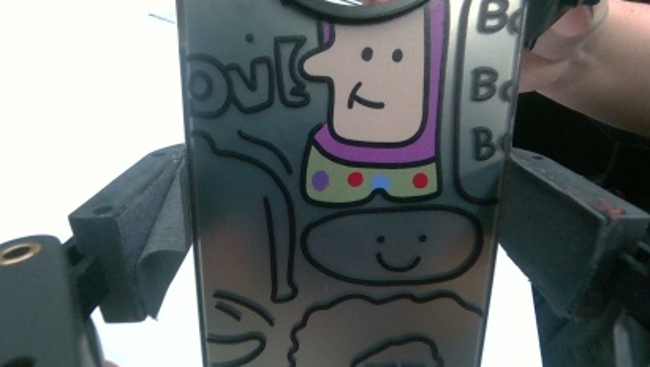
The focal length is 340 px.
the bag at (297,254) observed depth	no bag in this image
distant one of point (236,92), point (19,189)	point (19,189)
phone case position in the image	(347,192)
